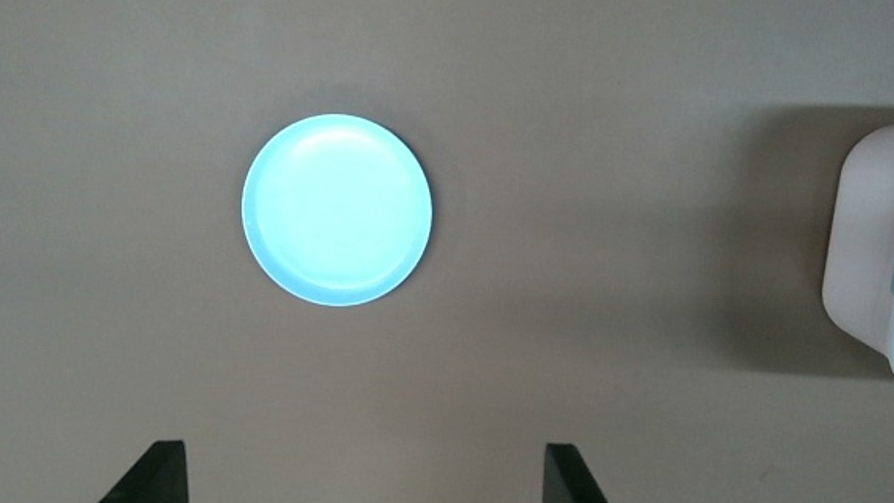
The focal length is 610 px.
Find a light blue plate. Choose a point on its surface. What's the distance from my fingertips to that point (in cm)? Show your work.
Where the fingertips would meet: pixel (364, 477), depth ≈ 16.4 cm
Light blue plate: pixel (337, 203), depth ≈ 59.6 cm
Forward = object depth - fingertip depth = 59.6 - 16.4 = 43.2 cm
Right of the fingertips ≈ -5.4 cm
Down from the fingertips ≈ -10.6 cm
Distance = sqrt(forward^2 + right^2 + down^2) = sqrt(43.2^2 + (-5.4)^2 + (-10.6)^2) = 44.8 cm
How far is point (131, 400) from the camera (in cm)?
65.6
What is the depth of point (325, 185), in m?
0.594
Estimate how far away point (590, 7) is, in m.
0.551
